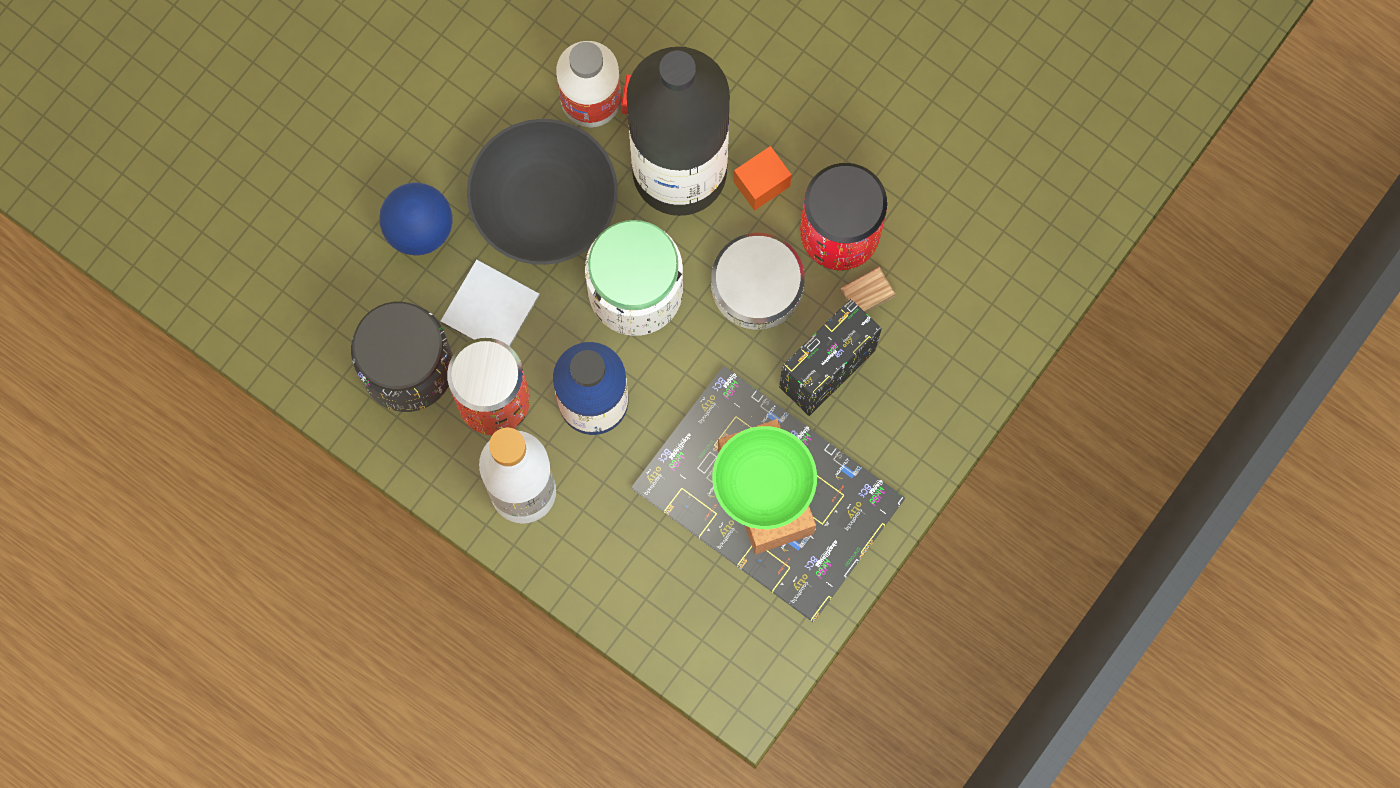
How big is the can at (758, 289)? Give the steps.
True size ≈ 8.9 cm
Edge pixels: (758, 233), (758, 329)
Size in pixels = 329 − 233 = 96 px
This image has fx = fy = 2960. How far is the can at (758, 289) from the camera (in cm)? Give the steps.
Depth = focal length × true size ÷ size in pixels = 2960 × 8.9 ÷ 96 = 274.4 cm
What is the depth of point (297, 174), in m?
2.741
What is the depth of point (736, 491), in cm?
261.0
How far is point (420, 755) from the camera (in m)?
3.394
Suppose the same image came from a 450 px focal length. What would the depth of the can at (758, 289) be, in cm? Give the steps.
Depth = focal length × true size ÷ size in pixels = 450 × 8.9 ÷ 96 = 41.7 cm
